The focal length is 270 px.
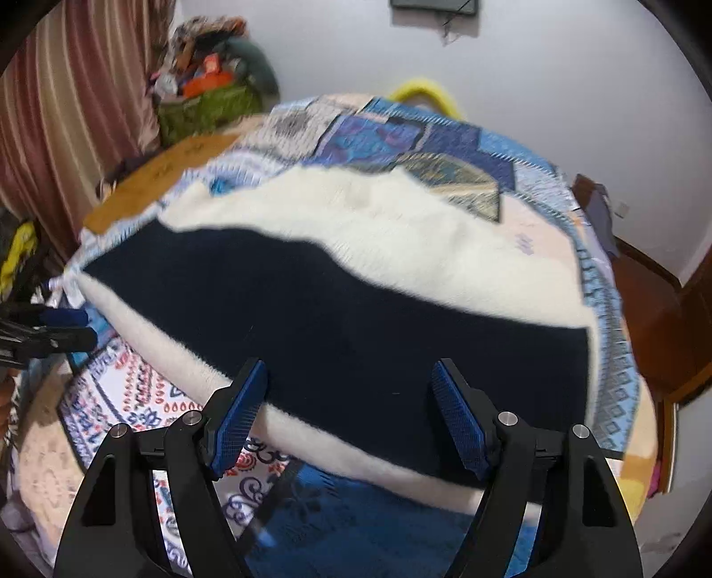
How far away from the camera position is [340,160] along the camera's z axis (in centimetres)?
45.5

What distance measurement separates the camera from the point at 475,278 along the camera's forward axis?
0.507 feet

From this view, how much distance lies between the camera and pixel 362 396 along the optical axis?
11.2 cm

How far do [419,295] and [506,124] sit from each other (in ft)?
4.606

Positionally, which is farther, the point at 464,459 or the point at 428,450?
the point at 428,450

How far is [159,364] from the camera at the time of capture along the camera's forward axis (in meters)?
0.125

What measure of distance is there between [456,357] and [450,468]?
55 millimetres

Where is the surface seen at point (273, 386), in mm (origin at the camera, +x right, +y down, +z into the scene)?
(-33, 40, 114)

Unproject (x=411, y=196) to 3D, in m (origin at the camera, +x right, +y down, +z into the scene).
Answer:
(0.056, -0.087, 0.228)

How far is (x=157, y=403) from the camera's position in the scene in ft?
0.389

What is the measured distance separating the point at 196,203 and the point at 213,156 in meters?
0.492

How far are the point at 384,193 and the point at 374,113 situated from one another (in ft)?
1.661

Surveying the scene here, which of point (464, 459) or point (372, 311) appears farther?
point (372, 311)

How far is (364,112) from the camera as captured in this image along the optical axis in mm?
580

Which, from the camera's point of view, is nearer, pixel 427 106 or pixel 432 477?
pixel 432 477

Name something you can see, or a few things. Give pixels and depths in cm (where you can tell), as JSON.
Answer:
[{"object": "wooden board", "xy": [160, 178], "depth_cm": 57.0}, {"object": "curtain", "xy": [76, 111]}, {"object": "yellow hoop", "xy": [427, 89]}]

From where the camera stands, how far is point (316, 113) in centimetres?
57.1

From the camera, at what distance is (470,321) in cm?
13.9
